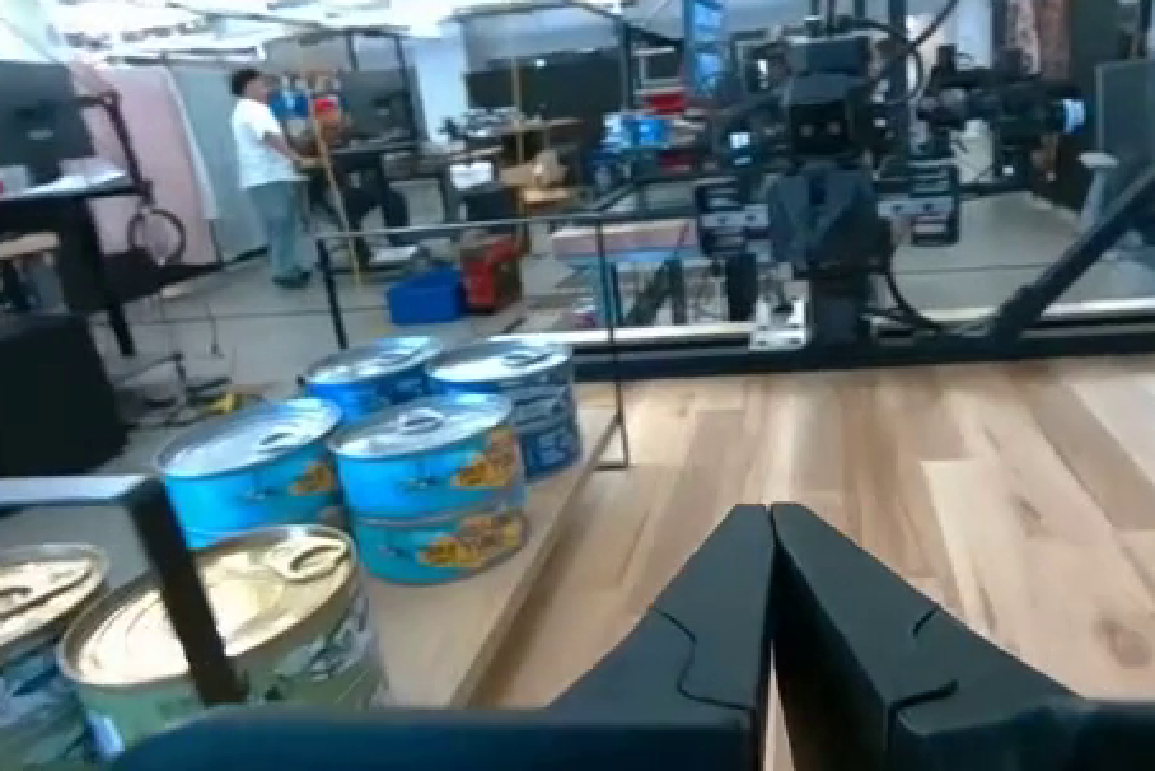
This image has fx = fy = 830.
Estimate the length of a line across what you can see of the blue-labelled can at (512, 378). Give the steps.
Physical size ≈ 9.2 cm
Edges: (476, 343), (578, 443)
Size in the image = √((578 − 476)² + (443 − 343)²) = 143 px
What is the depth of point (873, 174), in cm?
55.5
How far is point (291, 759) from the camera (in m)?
0.034
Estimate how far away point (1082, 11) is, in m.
3.598
